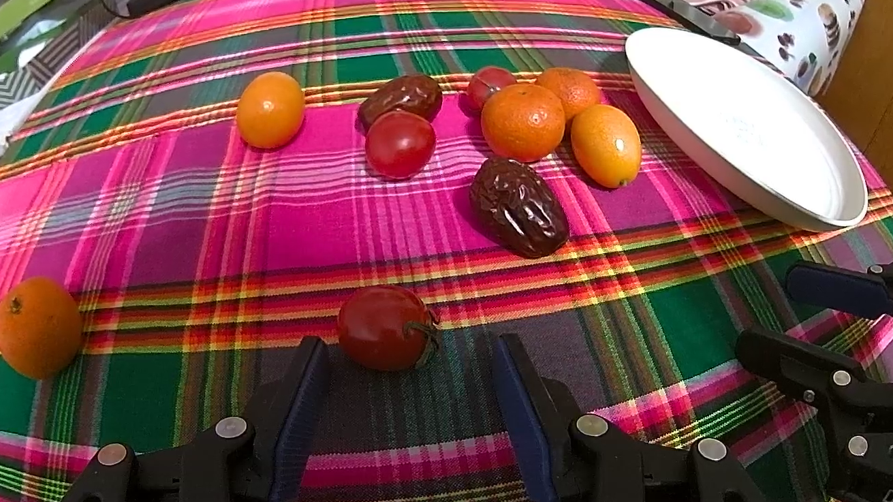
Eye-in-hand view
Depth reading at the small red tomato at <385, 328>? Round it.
The depth is 0.11 meters.
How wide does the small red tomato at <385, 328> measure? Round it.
Looks like 0.03 meters.
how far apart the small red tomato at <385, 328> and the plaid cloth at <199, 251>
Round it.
Roughly 0.09 meters.
